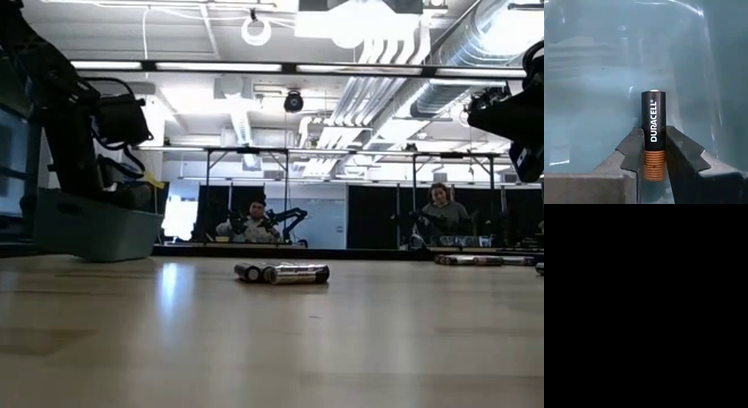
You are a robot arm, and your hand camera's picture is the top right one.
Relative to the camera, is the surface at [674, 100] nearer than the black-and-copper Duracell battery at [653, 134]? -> no
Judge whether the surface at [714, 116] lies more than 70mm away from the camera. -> yes
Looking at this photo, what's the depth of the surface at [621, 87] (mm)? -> Around 120mm.
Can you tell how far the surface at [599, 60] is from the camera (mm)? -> 122mm from the camera.
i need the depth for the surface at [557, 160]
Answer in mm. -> The surface at [557, 160] sits about 110mm away.
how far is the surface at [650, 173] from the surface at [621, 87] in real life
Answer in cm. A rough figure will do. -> Somewhere around 6cm.
